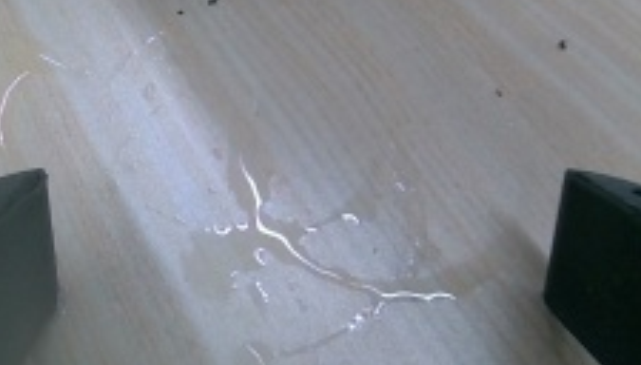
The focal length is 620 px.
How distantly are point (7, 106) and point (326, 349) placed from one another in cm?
7.5

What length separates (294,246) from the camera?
0.11 m

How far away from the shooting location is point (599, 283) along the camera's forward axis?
0.08 meters

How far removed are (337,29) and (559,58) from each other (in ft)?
0.15

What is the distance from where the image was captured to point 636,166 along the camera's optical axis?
121 millimetres

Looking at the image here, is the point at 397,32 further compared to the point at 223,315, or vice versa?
the point at 397,32

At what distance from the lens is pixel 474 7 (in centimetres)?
13.6

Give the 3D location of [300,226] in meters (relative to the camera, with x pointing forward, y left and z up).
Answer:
(0.109, 0.004, -0.008)

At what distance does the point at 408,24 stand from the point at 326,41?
18mm

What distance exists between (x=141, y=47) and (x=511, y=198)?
77mm

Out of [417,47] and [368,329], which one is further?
[417,47]

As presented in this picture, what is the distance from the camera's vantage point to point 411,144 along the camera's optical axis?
0.12m

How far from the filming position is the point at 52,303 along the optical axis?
97mm

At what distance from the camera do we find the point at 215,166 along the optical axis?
0.11m

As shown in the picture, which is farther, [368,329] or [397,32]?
[397,32]

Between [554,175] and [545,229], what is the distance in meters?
0.01

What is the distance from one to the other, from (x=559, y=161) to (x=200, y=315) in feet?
0.23

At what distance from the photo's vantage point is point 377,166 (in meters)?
0.12

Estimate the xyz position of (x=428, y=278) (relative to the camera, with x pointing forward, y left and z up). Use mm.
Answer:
(107, -18, -16)

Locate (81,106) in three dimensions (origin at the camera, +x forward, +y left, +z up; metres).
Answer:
(0.115, 0.047, 0.015)

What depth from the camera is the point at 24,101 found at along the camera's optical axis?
11.5 cm
